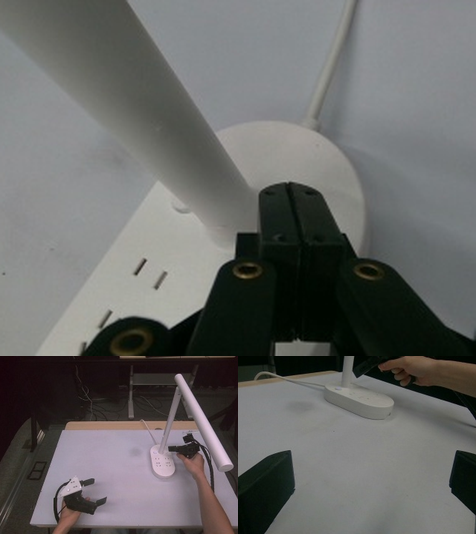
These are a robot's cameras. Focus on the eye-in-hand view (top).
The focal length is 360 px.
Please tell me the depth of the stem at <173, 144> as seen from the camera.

Roughly 0.09 meters.

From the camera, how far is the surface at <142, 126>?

Roughly 0.08 meters.

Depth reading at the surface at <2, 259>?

Roughly 0.23 meters.

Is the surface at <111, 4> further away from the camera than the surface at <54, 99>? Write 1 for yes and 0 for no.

0

